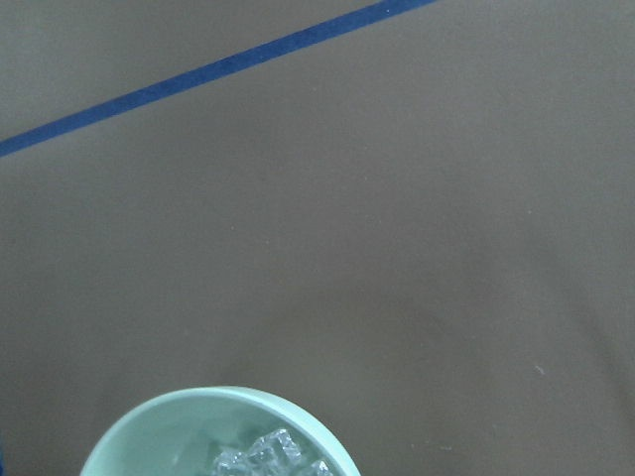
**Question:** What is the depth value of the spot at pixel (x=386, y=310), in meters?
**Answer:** 0.228 meters

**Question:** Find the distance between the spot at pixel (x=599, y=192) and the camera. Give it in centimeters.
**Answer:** 20.9 centimeters

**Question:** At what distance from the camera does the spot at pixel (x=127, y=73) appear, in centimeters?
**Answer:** 27.2 centimeters

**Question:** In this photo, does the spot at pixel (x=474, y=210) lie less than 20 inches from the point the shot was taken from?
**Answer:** Yep

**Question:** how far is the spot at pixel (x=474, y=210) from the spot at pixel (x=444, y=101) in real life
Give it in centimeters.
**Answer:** 5.7 centimeters

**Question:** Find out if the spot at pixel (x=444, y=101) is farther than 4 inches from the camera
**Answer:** Yep

